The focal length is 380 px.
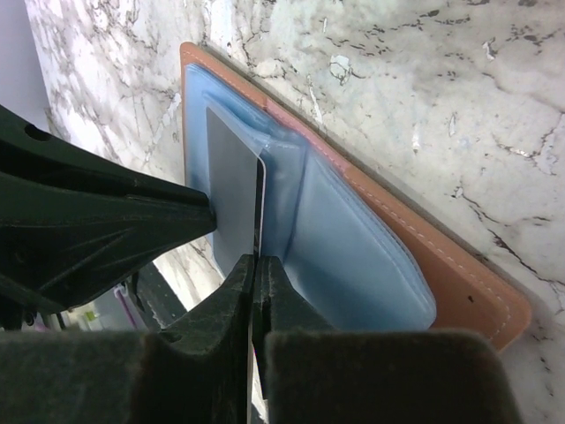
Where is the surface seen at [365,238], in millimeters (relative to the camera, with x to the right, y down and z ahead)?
(24, 8, 112)

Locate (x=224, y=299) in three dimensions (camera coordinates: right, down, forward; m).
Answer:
(-0.015, 0.022, 0.096)

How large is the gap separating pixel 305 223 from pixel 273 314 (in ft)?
0.17

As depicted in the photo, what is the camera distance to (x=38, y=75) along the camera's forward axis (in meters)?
0.58

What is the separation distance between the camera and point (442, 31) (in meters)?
0.09

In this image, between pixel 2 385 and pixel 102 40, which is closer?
pixel 2 385

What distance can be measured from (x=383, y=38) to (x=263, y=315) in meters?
0.07

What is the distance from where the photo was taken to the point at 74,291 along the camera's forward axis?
172mm

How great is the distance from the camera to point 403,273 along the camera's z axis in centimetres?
10.5

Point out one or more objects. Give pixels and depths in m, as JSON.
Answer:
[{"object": "card holder", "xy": [465, 283], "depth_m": 0.094}, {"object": "dark card", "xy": [234, 189], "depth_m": 0.158}]

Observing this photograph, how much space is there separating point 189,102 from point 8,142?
2.92 inches

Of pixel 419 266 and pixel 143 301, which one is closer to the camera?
pixel 419 266

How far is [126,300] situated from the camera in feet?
1.62

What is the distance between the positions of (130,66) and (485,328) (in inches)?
9.76

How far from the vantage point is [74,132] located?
48.0 cm

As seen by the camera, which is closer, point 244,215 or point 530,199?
point 530,199

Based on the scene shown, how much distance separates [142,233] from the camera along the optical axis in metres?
0.17

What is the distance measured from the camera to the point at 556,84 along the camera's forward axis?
71 mm
